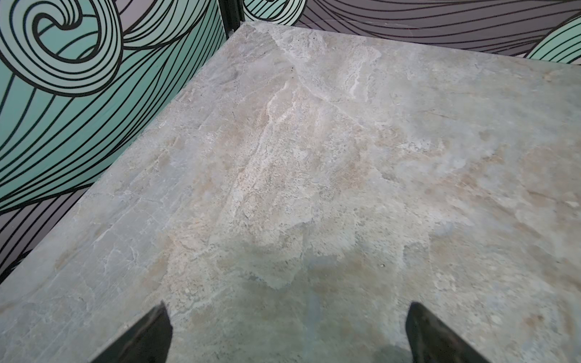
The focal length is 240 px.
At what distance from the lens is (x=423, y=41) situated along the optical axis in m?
0.368

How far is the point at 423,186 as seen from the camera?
21.0 cm

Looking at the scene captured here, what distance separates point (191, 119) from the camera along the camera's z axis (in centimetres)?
26.5

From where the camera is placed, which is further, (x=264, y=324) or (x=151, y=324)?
(x=264, y=324)

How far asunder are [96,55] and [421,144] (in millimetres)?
339

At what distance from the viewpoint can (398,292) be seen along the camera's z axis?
165 mm

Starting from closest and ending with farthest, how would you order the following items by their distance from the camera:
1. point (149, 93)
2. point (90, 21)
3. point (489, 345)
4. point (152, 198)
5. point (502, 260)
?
point (489, 345) → point (502, 260) → point (152, 198) → point (90, 21) → point (149, 93)

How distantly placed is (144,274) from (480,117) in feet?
1.110

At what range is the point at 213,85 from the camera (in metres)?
0.298

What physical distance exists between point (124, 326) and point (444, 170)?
10.65 inches

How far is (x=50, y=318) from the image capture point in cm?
16.0

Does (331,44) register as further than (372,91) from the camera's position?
Yes

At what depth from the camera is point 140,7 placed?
27.4cm

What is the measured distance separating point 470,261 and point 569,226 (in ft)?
0.287

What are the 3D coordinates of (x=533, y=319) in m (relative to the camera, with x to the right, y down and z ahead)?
(0.151, 0.079, 0.155)

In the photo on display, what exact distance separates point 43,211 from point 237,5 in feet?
1.276

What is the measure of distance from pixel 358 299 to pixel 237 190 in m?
0.123

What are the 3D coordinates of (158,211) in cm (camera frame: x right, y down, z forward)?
(-11.2, 2.3, 20.3)

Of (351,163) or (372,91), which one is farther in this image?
(372,91)

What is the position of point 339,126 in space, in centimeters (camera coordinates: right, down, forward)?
(5.1, -5.3, 25.3)

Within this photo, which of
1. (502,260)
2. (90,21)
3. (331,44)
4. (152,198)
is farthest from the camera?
(331,44)

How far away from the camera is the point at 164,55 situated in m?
0.323

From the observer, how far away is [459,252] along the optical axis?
7.04 inches
